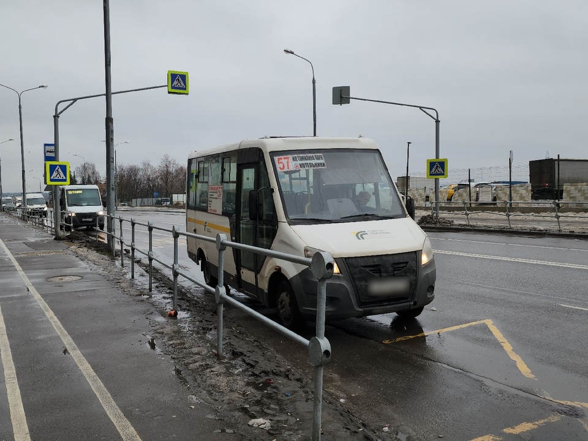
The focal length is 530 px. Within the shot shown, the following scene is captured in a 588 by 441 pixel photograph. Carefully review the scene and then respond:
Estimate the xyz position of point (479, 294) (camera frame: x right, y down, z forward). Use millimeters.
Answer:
(2985, 1199, 8523)

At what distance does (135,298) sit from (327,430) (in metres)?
5.30

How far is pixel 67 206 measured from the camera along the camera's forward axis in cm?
2667

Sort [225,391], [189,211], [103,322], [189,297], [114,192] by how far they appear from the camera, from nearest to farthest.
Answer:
1. [225,391]
2. [103,322]
3. [189,297]
4. [189,211]
5. [114,192]

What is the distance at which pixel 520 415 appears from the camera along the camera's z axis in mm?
4012

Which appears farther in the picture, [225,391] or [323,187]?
[323,187]

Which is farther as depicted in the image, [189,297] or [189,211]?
[189,211]

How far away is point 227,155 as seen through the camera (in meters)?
8.30

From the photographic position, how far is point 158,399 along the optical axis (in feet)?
13.9

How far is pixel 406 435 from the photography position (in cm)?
370

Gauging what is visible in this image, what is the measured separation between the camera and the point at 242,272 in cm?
759

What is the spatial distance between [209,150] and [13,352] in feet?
15.9

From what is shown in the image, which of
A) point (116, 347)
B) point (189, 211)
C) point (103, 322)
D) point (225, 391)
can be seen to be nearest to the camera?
point (225, 391)

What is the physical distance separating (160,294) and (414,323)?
163 inches

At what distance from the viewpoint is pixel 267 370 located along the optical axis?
15.8 ft

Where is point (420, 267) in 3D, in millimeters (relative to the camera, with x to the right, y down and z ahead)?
(1478, 548, 6184)

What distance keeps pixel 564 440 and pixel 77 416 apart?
3469mm

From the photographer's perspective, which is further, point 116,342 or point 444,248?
point 444,248

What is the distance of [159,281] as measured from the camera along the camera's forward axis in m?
10.0

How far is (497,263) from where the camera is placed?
12.0 meters

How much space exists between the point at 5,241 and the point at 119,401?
59.0 ft

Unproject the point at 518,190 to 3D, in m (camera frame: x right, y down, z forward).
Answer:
(16.08, -2.17, 37.91)

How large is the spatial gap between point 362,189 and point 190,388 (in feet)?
11.7
